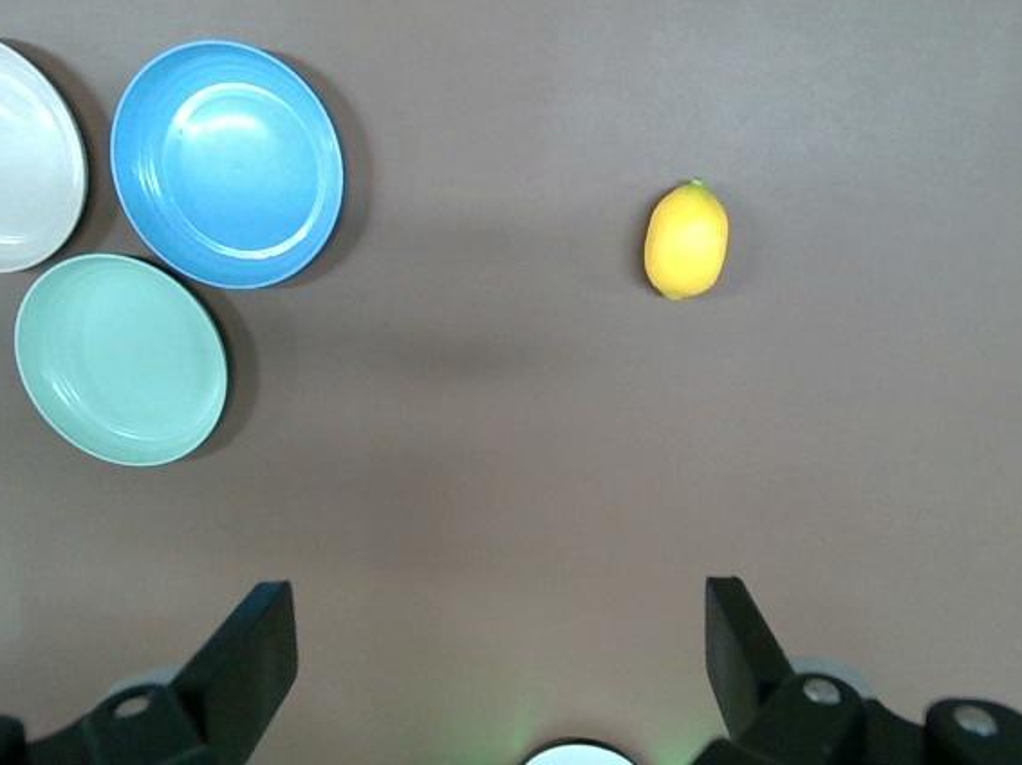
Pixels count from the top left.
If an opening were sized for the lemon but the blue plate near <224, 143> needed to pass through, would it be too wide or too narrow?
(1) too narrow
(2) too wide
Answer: (1) too narrow
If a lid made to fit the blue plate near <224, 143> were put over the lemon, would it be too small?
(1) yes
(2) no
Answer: (2) no
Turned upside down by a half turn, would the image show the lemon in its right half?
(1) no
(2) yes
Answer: (1) no
